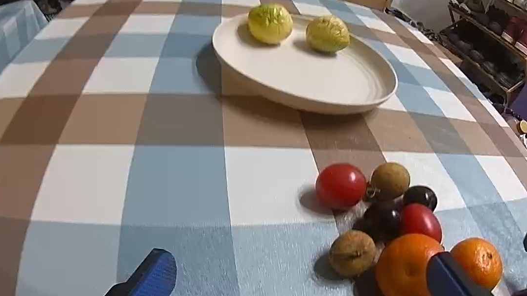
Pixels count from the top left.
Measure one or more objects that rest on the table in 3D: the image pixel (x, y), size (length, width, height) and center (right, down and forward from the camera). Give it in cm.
red cherry tomato: [338, 186], [3.0, 2.1, 2.8], [4.7, 2.8, 18.5] cm

